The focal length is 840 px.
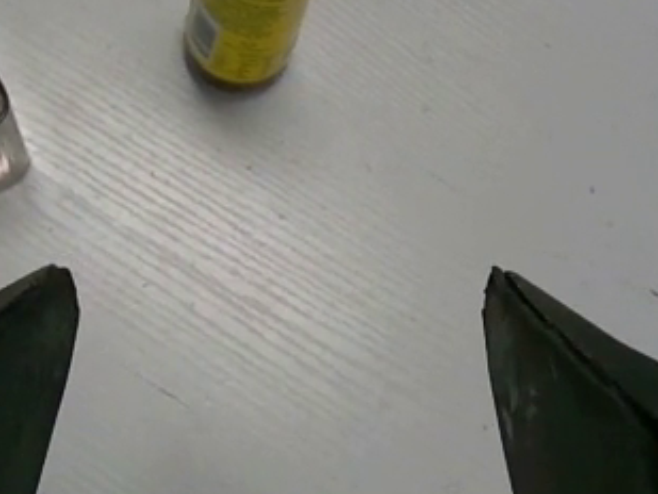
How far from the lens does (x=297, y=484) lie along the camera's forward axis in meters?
0.32

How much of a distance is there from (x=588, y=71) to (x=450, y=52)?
0.221 ft

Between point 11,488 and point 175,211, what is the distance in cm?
21.2

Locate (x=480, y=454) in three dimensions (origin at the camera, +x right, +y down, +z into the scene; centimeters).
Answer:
(5.9, 8.1, 33.4)

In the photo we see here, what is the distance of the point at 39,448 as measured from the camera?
0.435 feet

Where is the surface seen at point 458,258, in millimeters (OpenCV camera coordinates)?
(54, 5, 348)

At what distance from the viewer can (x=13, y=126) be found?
306 mm

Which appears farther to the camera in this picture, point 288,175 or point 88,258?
point 288,175

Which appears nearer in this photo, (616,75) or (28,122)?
(28,122)

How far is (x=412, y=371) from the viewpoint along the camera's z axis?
0.33m

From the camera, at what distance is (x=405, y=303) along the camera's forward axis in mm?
339

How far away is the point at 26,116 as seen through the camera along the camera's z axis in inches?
12.54

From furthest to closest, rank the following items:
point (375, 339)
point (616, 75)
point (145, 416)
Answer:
point (616, 75) → point (375, 339) → point (145, 416)

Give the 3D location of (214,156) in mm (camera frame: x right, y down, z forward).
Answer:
(-46, -36, 333)

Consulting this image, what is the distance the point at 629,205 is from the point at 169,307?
0.20m

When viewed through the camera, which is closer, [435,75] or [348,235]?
[348,235]

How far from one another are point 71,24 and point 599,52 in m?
0.24

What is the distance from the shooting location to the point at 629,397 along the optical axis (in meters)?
0.09

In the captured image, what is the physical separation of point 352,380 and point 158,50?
15.4cm

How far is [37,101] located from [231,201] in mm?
85

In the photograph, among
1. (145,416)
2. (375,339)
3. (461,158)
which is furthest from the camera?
(461,158)

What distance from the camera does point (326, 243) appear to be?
0.34m

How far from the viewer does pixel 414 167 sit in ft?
1.15
